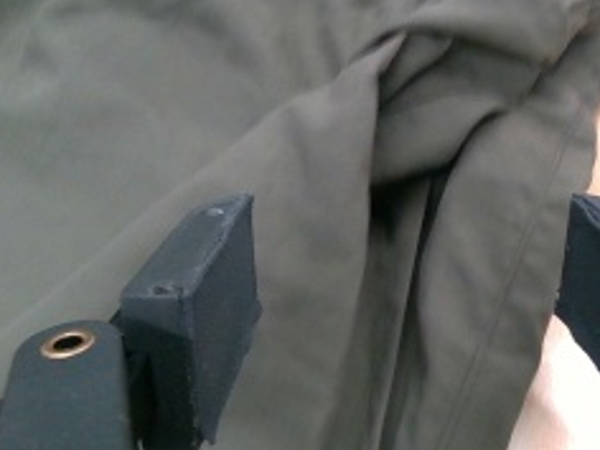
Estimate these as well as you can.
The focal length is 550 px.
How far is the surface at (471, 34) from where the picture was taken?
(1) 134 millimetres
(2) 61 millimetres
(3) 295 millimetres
(1) 134 millimetres

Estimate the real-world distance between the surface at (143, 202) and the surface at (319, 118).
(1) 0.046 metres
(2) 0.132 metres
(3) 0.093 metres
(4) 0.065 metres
(4) 0.065 metres

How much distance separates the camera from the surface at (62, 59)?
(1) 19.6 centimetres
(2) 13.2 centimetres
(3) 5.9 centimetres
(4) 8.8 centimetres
(1) 19.6 centimetres

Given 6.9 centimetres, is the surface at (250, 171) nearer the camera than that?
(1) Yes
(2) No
(2) No

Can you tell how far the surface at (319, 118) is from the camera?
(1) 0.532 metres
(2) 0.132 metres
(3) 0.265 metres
(2) 0.132 metres

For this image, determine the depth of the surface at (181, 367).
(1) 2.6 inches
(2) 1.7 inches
(1) 2.6 inches

